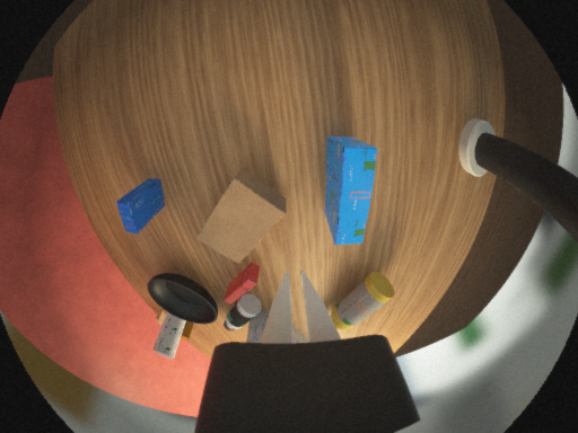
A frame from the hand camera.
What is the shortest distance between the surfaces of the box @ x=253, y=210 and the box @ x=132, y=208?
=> Approx. 0.069 meters.
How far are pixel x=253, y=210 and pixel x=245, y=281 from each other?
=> Approx. 0.122 meters.
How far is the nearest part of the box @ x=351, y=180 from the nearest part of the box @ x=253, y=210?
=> Approx. 0.048 meters.
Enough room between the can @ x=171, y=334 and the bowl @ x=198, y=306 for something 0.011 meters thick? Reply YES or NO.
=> YES.
